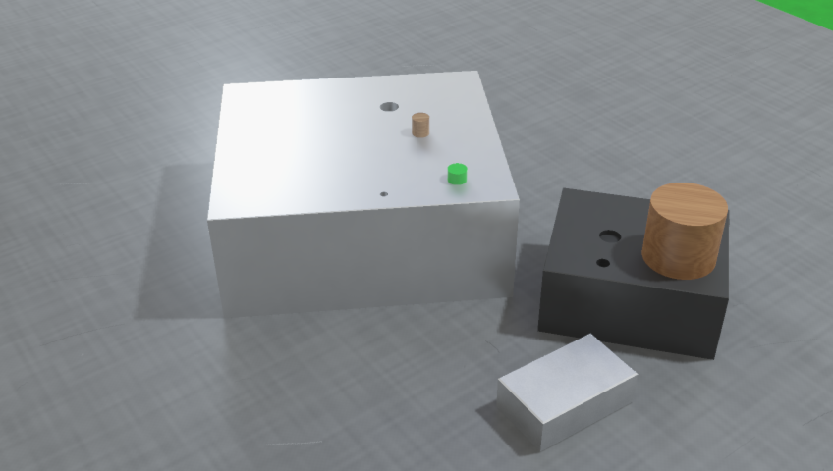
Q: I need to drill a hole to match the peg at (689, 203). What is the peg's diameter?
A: 44 mm.
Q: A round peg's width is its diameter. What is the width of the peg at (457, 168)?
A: 13 mm.
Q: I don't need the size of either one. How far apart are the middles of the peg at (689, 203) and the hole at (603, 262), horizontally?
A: 47 mm.
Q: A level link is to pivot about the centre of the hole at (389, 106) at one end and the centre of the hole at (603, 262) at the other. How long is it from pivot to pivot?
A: 194 mm.
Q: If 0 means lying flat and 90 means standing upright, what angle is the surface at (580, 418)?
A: 90 degrees.
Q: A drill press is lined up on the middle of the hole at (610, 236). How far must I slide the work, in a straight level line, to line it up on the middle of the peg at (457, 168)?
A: 99 mm.
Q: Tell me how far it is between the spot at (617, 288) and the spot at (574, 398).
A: 80 mm.
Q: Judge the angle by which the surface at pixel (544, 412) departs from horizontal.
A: 0 degrees.
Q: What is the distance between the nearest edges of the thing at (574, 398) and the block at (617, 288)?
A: 20 mm.
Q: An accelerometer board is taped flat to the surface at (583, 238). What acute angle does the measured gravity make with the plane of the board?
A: 90 degrees.
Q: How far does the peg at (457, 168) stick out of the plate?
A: 8 mm.
